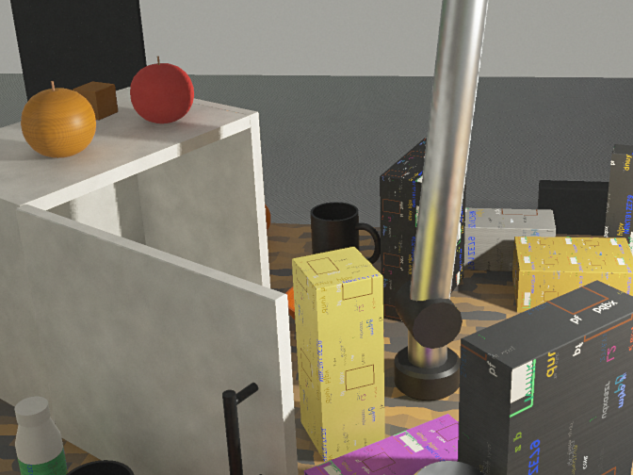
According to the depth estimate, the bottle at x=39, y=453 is 86.4 centimetres from the camera.
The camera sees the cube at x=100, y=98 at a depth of 115.1 centimetres.
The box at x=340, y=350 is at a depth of 92.4 centimetres.
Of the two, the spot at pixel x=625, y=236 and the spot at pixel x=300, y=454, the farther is the spot at pixel x=625, y=236.
